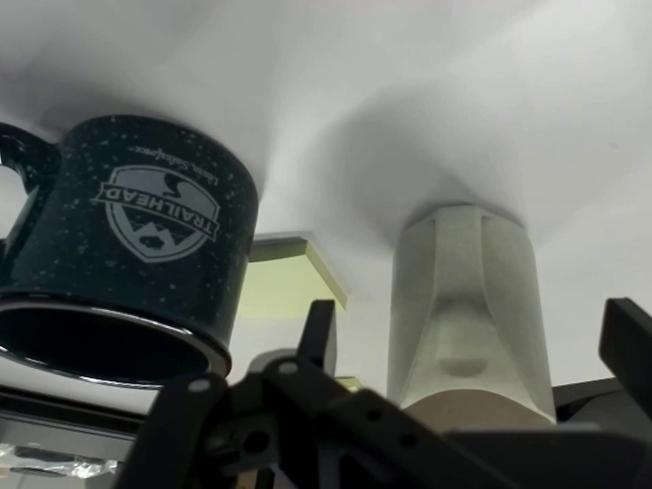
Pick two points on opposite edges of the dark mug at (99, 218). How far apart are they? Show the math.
Physical size ≈ 12.4 cm
Edge pixels: (99, 117), (99, 382)
Apparent size = 382 − 117 = 265 px
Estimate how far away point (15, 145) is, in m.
0.20
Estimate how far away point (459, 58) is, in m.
0.18
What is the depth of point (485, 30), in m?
0.17
